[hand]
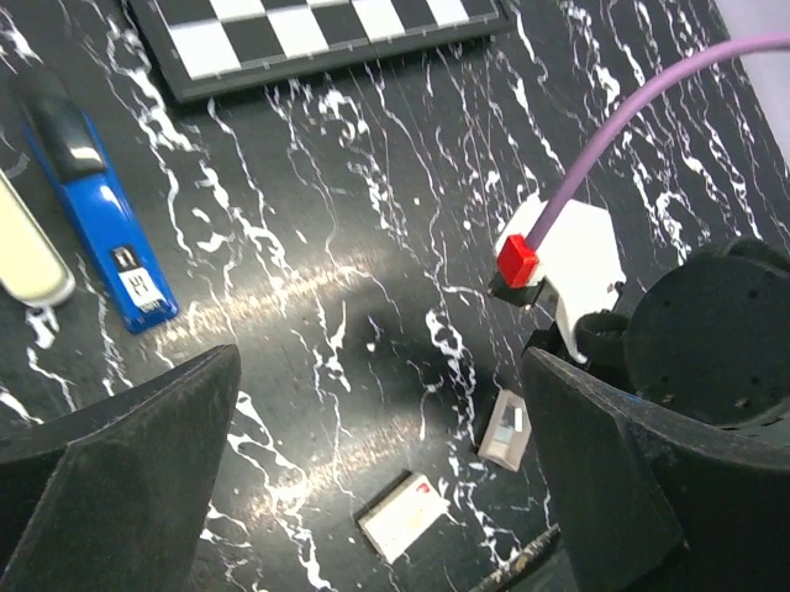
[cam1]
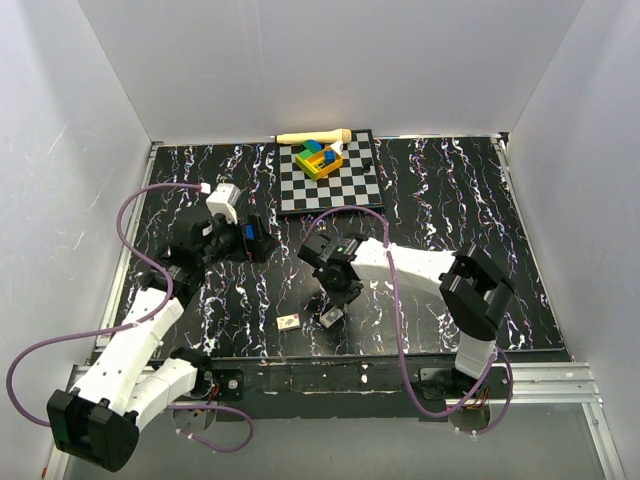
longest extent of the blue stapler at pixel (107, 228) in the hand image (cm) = 15.0
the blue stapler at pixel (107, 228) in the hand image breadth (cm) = 3.1
